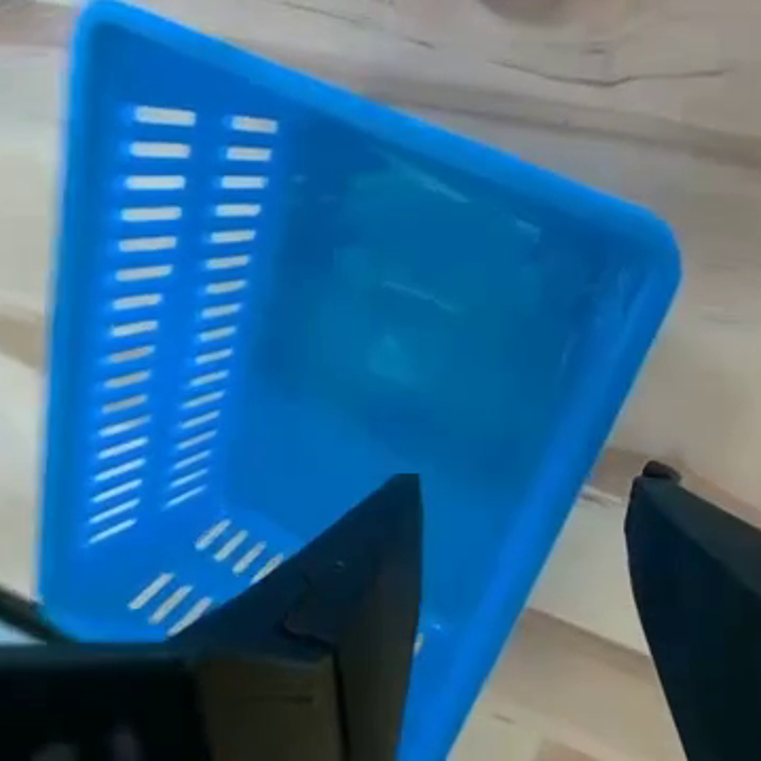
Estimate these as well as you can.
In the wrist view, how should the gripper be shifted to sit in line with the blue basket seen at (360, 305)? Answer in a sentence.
Move 3.8 centimeters left and 1.2 centimeters up to align with the blue basket seen at (360, 305).

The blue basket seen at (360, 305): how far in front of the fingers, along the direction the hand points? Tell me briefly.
About 8.1 centimeters.

